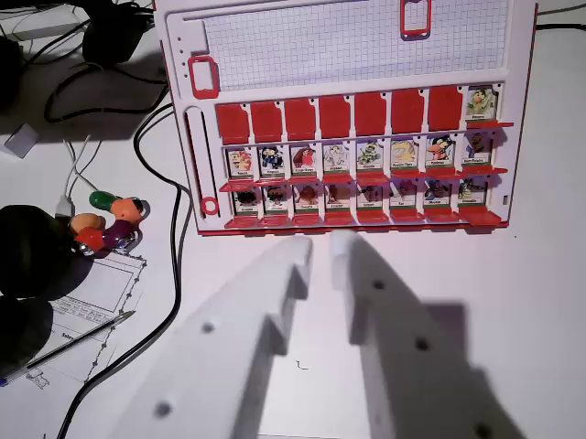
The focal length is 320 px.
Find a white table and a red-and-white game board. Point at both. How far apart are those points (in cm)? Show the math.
White table: at (549, 302), depth ≈ 28.0 cm
Red-and-white game board: at (349, 119), depth ≈ 28.7 cm
Gap across the image ≈ 24.0 cm
Depth gap = 28.7 - 28.0 = 0.7 cm
Distance = √(gap across the image² + depth gap²) = √(24.0² + 0.7²) = 24.0 cm
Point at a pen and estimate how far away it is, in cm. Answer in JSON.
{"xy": [82, 337], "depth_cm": 31.3}
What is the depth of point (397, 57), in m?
0.269
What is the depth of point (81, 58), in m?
0.513
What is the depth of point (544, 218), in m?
0.311
